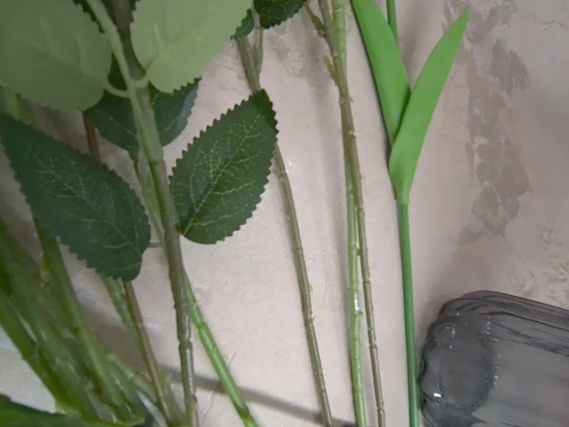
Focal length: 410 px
Pixel 320,86 lies at roughly 226 millimeters from the camera.
Measured point to point, pixel 129,189 and pixel 280,345 are 113 millimeters apart.
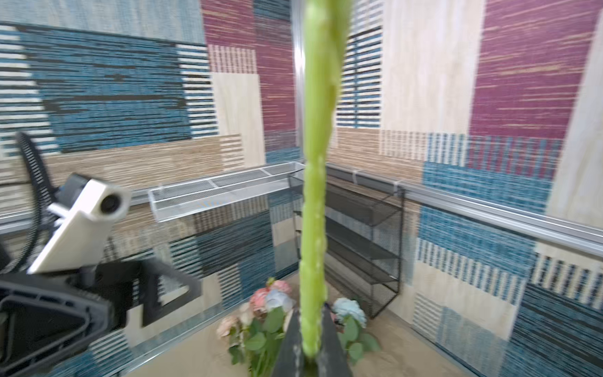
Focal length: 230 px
Pixel 444,35 lies at roughly 440 millimeters from the camera.
Measured point to point, pixel 444,35 and pixel 479,76 are 102 millimeters apart.
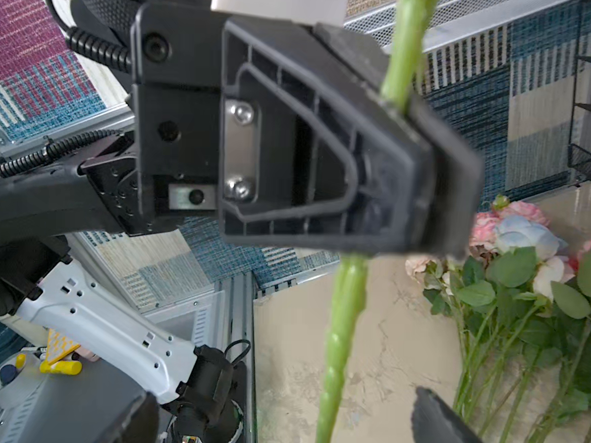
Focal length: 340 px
Pixel 383,389 lies at roughly 495 millimeters from the camera.
Measured point to point, pixel 21,93 and pixel 520,275 are 790 millimeters apart.
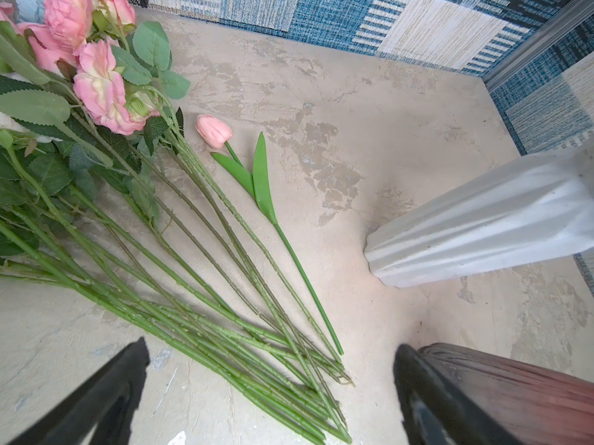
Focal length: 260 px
Pixel 486,228 lies at roughly 234 millimeters from the camera.
Measured point to point, pixel 486,228 and pixel 559,248 are 43 millimeters apart.
